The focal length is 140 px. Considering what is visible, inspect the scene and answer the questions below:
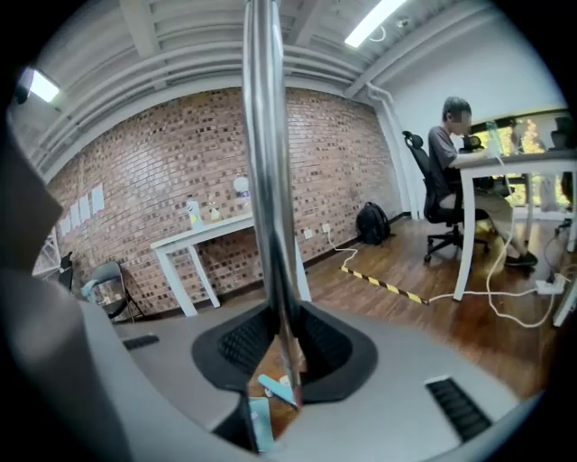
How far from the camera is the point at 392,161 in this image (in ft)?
7.114

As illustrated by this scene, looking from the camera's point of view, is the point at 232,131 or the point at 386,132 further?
the point at 386,132

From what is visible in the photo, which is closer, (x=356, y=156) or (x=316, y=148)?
(x=316, y=148)

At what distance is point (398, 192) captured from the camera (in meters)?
2.235

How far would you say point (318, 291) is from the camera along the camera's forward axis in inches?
42.35

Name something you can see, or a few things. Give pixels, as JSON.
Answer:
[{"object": "person", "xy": [451, 154]}]

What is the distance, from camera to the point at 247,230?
1.306 metres

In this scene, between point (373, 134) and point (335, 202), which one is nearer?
point (335, 202)

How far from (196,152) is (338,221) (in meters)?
1.808

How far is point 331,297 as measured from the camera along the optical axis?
95.1cm

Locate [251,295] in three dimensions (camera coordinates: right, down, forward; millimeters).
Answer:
(-352, 672, 1248)

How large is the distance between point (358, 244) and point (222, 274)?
175.5 cm

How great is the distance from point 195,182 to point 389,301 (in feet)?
6.029

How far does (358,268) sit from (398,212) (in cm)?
196.5

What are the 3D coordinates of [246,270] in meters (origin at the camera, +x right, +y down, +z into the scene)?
(-0.413, 0.428, 1.313)

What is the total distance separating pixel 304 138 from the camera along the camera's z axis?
1486mm

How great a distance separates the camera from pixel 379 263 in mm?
1166

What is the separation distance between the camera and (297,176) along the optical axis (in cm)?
147.1
